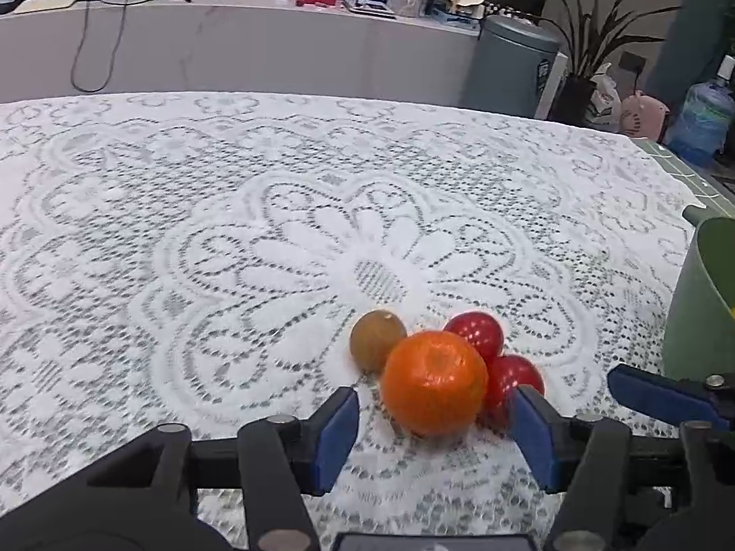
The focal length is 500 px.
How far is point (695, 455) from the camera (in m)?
0.081
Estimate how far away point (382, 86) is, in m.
1.530
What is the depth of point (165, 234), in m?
0.259
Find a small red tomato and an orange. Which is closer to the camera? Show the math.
Small red tomato: pixel (485, 327), depth ≈ 23.1 cm
Orange: pixel (433, 382), depth ≈ 18.8 cm
Depths: 18.8 < 23.1
Closer to the camera: orange
